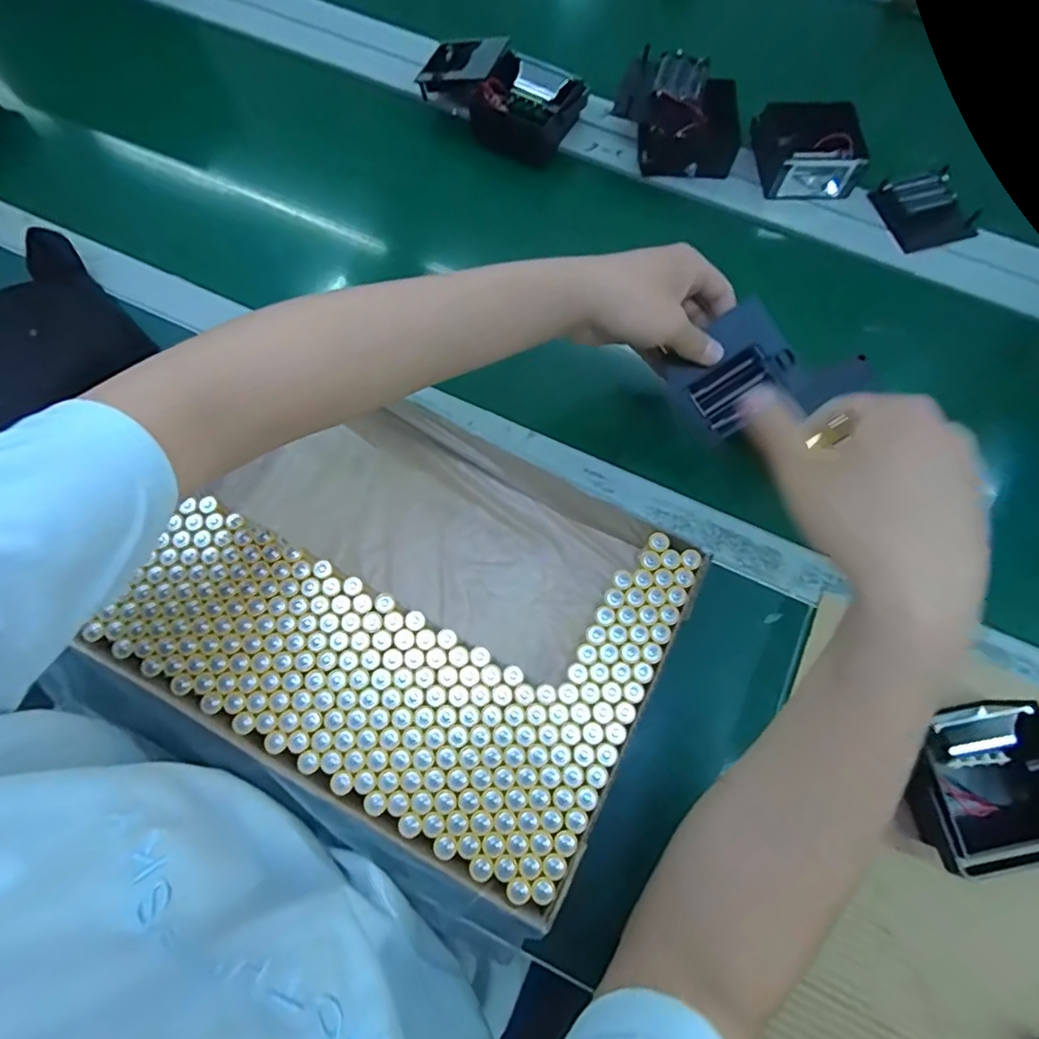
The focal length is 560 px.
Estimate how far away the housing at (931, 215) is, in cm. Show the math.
Endpoints: (890, 233), (980, 210)
Physical size ≈ 9.0 cm
Size in pixels = sqrt((980 - 890)^2 + (233 - 210)^2) = 93 px
Depth = focal length * physical size / size in pixels = 560 * 9.0 / 93 = 54.2 cm
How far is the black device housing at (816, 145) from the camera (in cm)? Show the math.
Endpoints: (751, 148), (867, 148)
Physical size ≈ 11.5 cm
Size in pixels = 867 - 751 = 116 px
Depth = focal length * physical size / size in pixels = 560 * 11.5 / 116 = 55.5 cm
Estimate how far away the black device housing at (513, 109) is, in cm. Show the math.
Endpoints: (430, 56), (568, 133)
Physical size ≈ 16.2 cm
Size in pixels = sqrt((568 - 430)^2 + (133 - 56)^2) = 158 px
Depth = focal length * physical size / size in pixels = 560 * 16.2 / 158 = 57.4 cm
